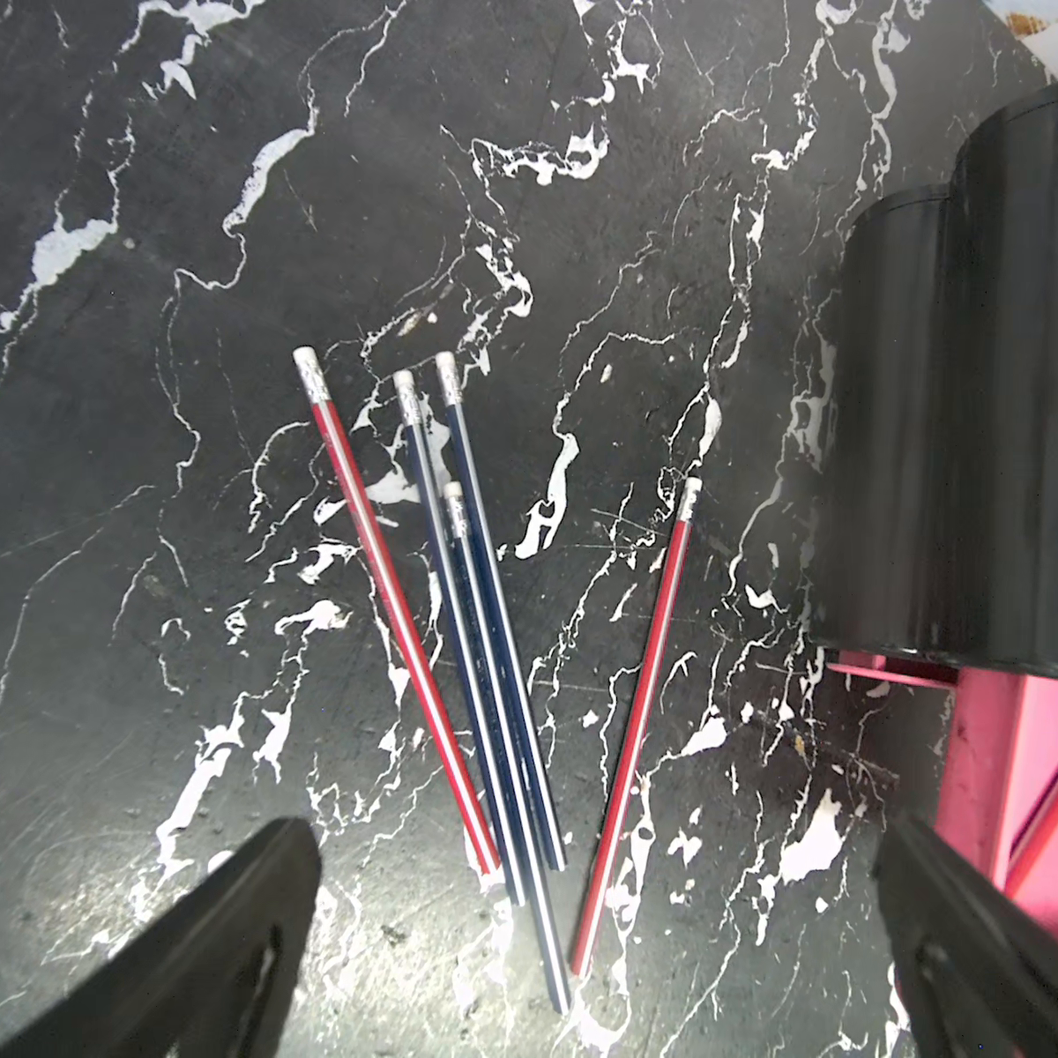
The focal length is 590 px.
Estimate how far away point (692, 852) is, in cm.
24.7
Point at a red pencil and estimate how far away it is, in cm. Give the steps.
Pixel: (332, 431)
Edges: (301, 347), (492, 871)
Apparent size = √((492 - 301)² + (871 - 347)²) = 558 px
Real size ≈ 18.6 cm
Distance from the camera = focal length · real size / apparent size = 590 · 18.6 / 558 = 19.7 cm
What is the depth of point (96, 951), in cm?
17.5
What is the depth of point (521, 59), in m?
0.26
